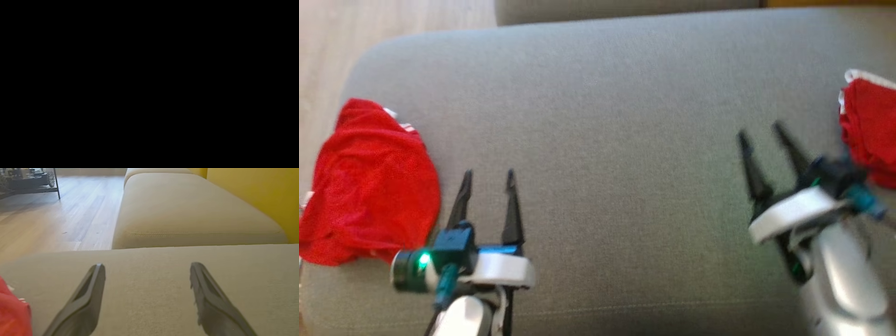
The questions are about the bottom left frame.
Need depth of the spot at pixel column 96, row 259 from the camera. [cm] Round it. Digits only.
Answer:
43
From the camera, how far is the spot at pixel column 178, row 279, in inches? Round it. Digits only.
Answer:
14
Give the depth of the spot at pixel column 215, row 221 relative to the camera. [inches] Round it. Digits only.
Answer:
26
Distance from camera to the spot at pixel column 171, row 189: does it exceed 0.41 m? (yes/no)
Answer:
yes
